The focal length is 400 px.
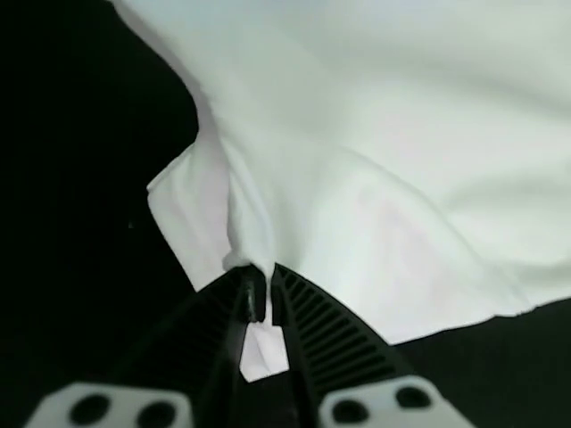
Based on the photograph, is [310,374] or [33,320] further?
[33,320]

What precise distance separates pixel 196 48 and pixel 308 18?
4.2 centimetres

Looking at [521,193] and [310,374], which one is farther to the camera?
[521,193]

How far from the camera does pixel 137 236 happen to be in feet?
0.58

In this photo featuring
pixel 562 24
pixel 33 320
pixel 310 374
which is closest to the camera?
pixel 310 374

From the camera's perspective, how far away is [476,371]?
20.0cm

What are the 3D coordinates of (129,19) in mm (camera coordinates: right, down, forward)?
(-53, -66, 143)

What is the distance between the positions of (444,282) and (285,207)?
8.0 cm

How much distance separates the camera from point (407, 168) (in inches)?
6.59

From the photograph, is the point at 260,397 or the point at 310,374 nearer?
the point at 310,374

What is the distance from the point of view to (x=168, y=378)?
8.9 centimetres

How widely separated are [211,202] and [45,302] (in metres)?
0.10

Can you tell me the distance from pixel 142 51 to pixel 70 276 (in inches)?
4.15

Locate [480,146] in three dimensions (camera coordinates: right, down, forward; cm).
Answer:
(8.1, -2.5, 16.4)

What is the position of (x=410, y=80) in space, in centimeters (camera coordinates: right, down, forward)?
(5.0, -4.9, 15.6)

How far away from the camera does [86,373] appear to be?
206 millimetres

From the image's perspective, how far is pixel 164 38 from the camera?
0.473 ft

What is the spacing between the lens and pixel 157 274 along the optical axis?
18.4 centimetres

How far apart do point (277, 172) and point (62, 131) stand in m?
0.09

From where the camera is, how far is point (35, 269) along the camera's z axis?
18.3 cm

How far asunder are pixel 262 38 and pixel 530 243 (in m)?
0.14

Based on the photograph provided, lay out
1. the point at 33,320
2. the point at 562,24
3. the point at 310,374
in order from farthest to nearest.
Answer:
the point at 33,320
the point at 562,24
the point at 310,374

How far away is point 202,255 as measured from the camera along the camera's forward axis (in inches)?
6.98
